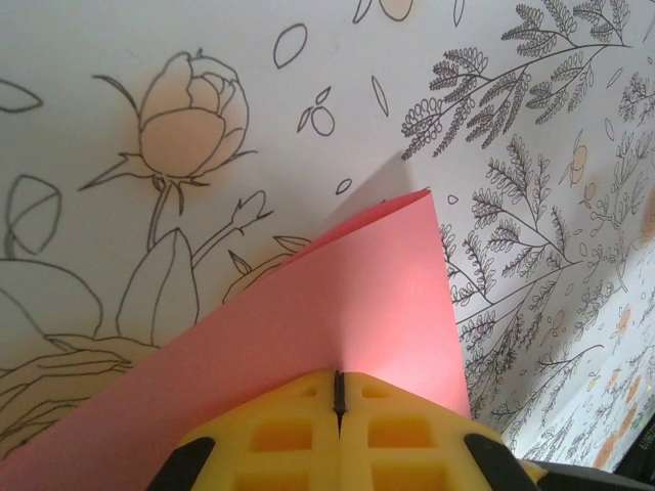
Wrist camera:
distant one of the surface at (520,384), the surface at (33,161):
The surface at (520,384)
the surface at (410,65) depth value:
8 cm
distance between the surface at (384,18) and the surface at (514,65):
5 cm
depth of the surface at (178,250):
6 cm
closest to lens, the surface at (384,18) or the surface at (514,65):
The surface at (384,18)
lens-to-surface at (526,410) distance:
18 cm
